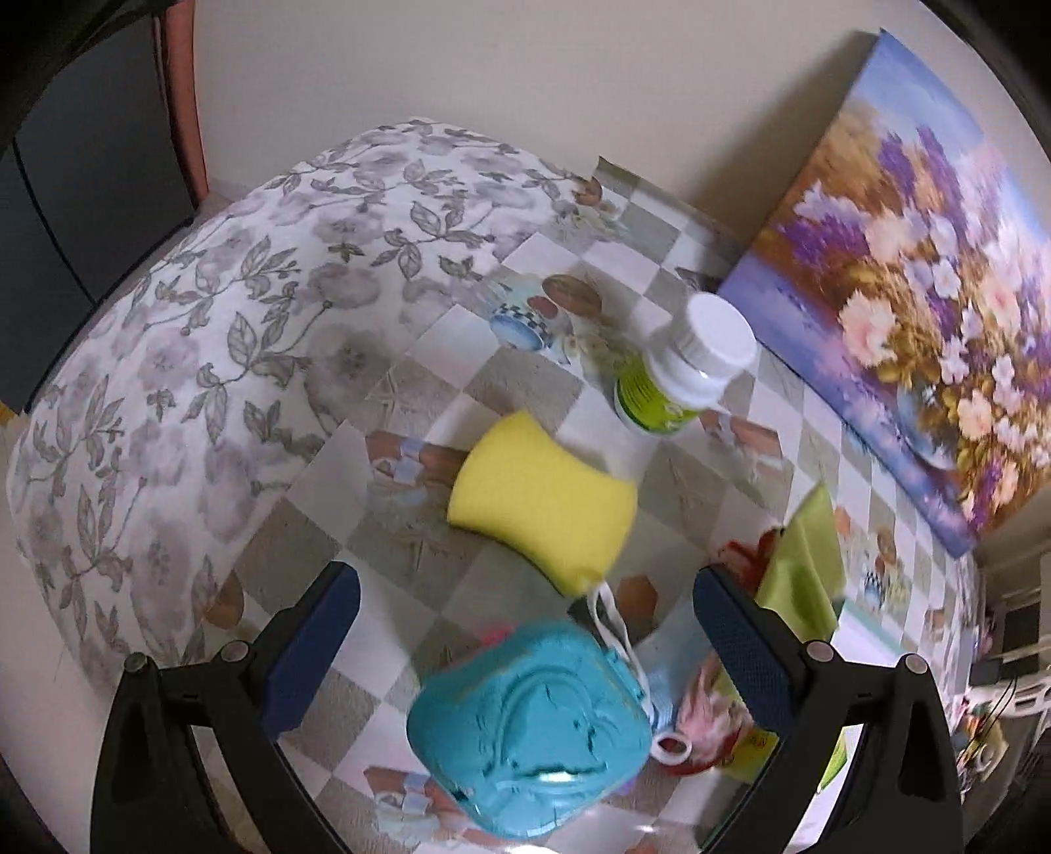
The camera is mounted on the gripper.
Prompt: Looking at the picture, what's the actual width of the yellow sponge located at (519, 491), in mm? Leave out the unit.
Response: 61

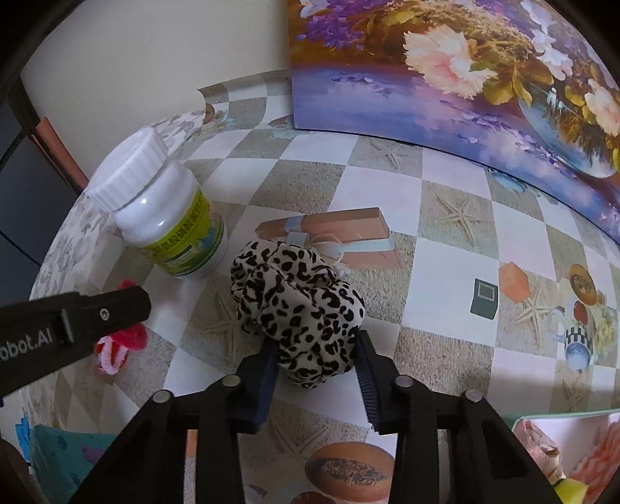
Prompt: Looking at the picture, what's the actual width of the leopard-print scrunchie located at (289, 296), in mm? Leave out the unit.
Response: 47

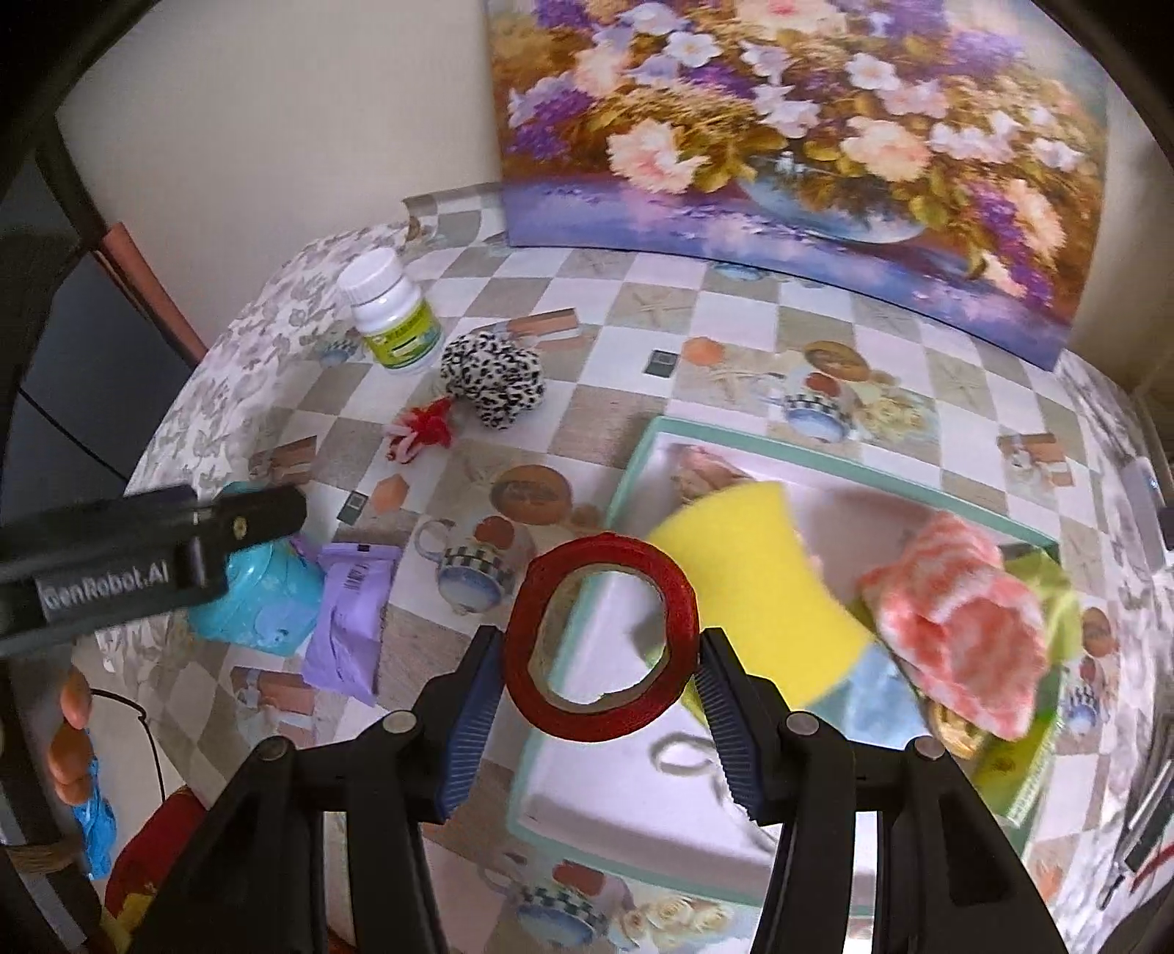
Prompt: Looking at the picture, what's the actual width of the red tape roll located at (625, 710), in mm? Leave out the unit.
Response: 50

